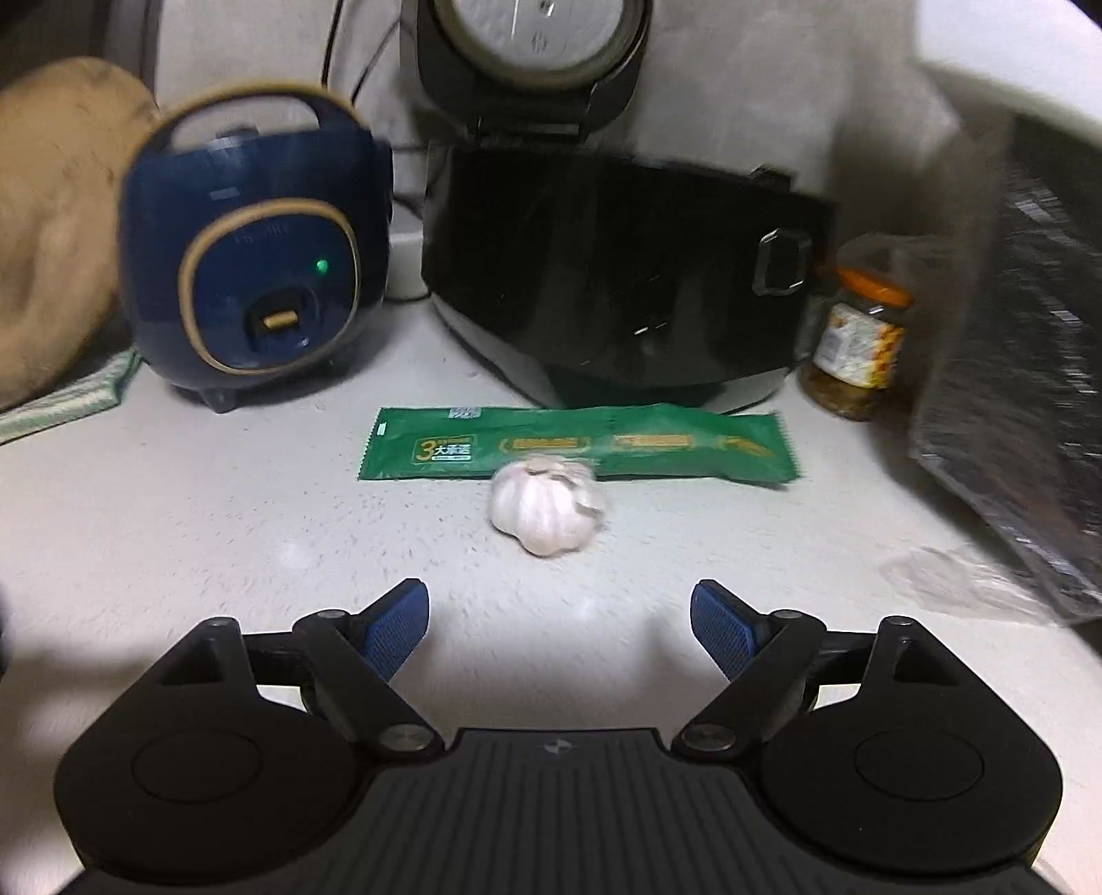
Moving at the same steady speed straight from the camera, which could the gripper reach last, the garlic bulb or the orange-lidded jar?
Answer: the orange-lidded jar
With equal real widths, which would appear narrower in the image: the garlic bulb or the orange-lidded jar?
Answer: the orange-lidded jar
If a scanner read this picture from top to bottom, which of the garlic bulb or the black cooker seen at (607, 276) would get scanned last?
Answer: the garlic bulb
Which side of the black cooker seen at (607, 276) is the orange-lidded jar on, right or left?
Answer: right
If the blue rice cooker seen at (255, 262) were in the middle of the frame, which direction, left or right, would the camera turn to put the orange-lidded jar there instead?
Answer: right
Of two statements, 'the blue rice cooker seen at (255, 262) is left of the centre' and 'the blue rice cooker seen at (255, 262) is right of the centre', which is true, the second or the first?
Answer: the first
